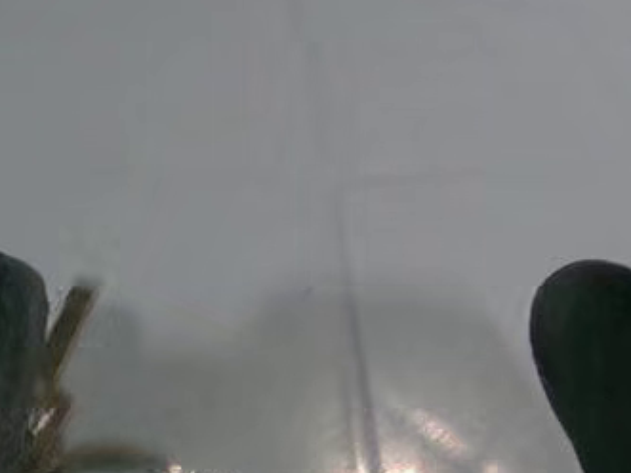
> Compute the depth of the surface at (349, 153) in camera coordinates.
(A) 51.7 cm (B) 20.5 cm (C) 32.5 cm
B
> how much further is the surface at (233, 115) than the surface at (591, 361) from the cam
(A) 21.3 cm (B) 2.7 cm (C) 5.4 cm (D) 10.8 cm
D
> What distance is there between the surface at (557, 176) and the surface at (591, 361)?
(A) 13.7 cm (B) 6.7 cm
A
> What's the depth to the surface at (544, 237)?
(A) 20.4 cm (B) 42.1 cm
A
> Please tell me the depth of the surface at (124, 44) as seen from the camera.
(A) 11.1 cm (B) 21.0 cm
B
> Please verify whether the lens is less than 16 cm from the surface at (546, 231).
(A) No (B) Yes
A
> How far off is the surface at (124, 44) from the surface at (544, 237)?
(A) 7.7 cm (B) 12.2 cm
B
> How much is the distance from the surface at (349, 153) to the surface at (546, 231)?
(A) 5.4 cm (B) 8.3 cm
A
